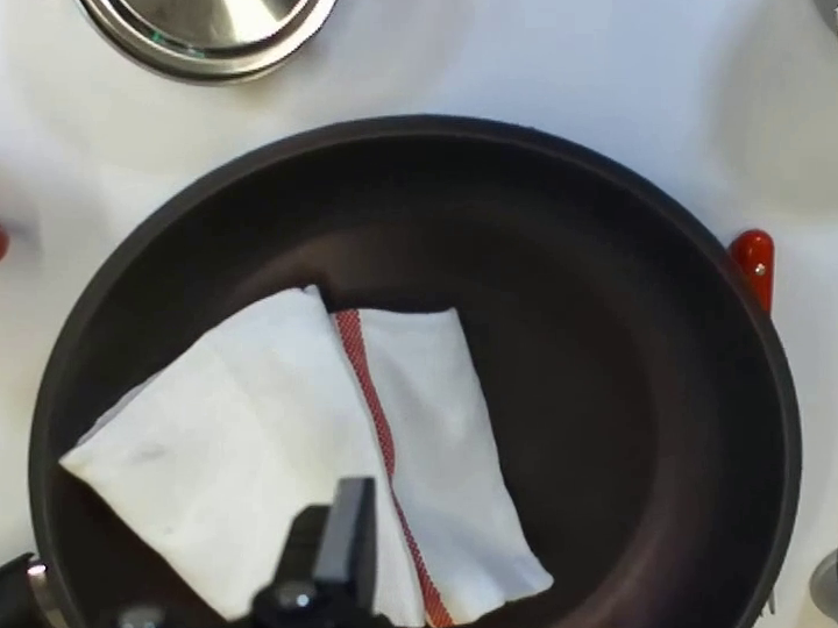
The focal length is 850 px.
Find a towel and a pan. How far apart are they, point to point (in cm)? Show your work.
Towel: at (258, 425), depth ≈ 35.6 cm
Pan: at (597, 295), depth ≈ 37.1 cm
Difference across the image ≈ 15.4 cm
Depth difference = 37.1 - 35.6 = 1.5 cm
Distance = sqrt(difference across the image^2 + depth difference^2) = sqrt(15.4^2 + 1.5^2) = 15.5 cm
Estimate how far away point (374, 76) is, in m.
0.339
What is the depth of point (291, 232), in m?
0.351
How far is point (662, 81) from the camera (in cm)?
34.6
